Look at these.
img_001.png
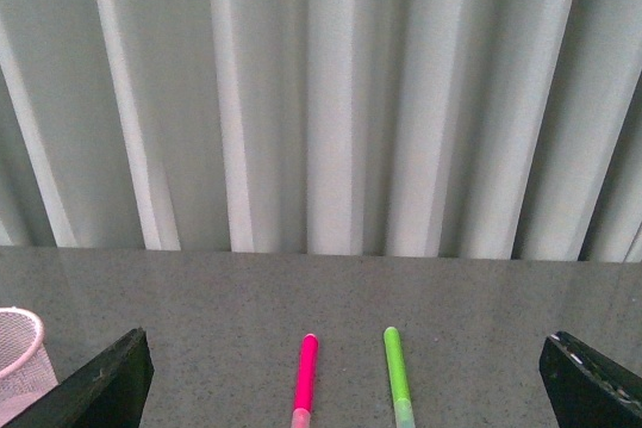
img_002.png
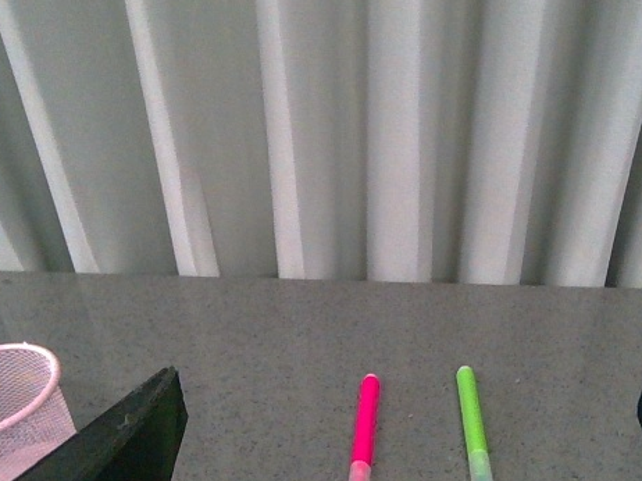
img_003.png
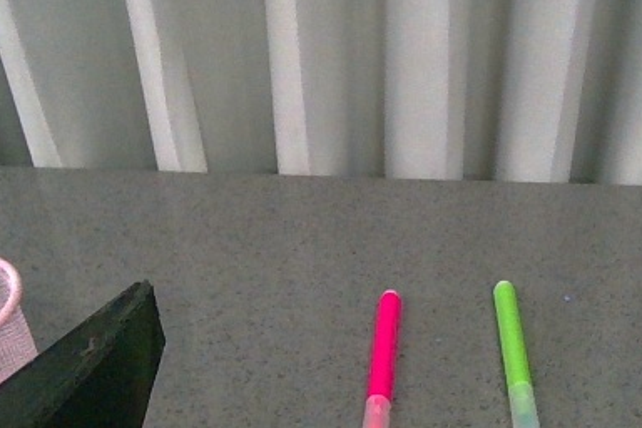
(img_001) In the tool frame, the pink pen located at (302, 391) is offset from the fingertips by 1 centimeter to the left, 26 centimeters down and 22 centimeters forward.
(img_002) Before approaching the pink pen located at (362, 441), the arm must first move 1 centimeter to the left and 26 centimeters down.
